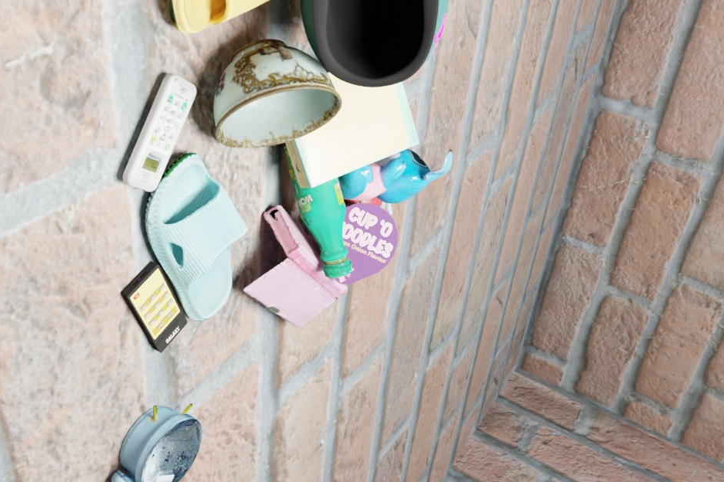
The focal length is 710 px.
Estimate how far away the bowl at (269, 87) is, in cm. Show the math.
Edge pixels: (213, 102), (341, 102)
Physical span across the view ≈ 15.7 cm
Span in the image = 341 − 213 = 128 px
Distance from the camera = focal length × physical span / span in the image = 710 × 15.7 / 128 = 87.1 cm
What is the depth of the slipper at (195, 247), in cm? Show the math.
Edge pixels: (164, 175), (229, 294)
Physical span across the view ≈ 17.5 cm
Span in the image = √((229 − 164)² + (294 − 175)²) = 136 px
Distance from the camera = focal length × physical span / span in the image = 710 × 17.5 / 136 = 91.4 cm
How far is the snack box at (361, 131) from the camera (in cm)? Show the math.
Edge pixels: (286, 146), (407, 98)
Physical span across the view ≈ 18.4 cm
Span in the image = √((407 − 286)² + (146 − 98)²) = 130 px
Distance from the camera = focal length × physical span / span in the image = 710 × 18.4 / 130 = 100.5 cm
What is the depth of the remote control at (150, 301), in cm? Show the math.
Edge pixels: (137, 274), (175, 337)
Physical span across the view ≈ 9.5 cm
Span in the image = √((175 − 137)² + (337 − 274)²) = 74 px
Distance from the camera = focal length × physical span / span in the image = 710 × 9.5 / 74 = 91.1 cm
